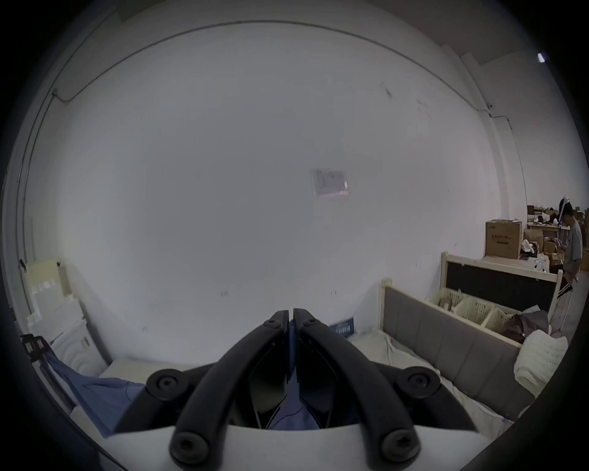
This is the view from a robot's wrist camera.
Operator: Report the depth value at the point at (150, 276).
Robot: Approx. 78.3 centimetres
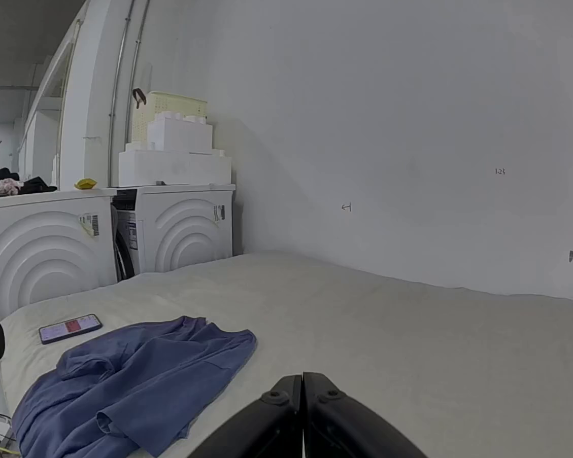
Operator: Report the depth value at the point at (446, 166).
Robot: Approx. 99.7 centimetres
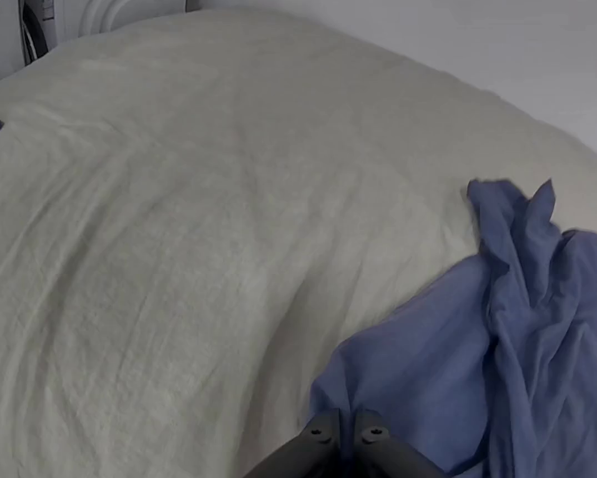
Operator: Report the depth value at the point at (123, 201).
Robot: Approx. 23.7 centimetres
